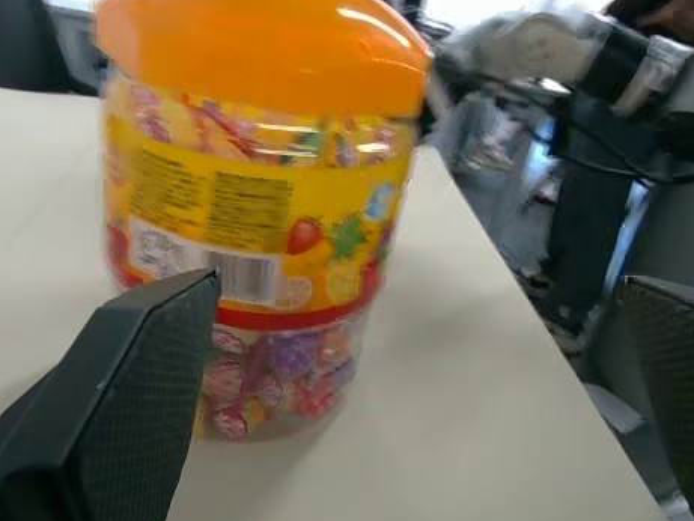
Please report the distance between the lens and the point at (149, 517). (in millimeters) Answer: 73 mm
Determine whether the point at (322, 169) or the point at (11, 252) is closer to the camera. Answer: the point at (322, 169)
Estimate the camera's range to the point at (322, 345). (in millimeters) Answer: 258 mm
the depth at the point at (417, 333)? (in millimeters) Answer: 391 mm
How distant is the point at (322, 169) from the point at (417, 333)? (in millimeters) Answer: 205 mm
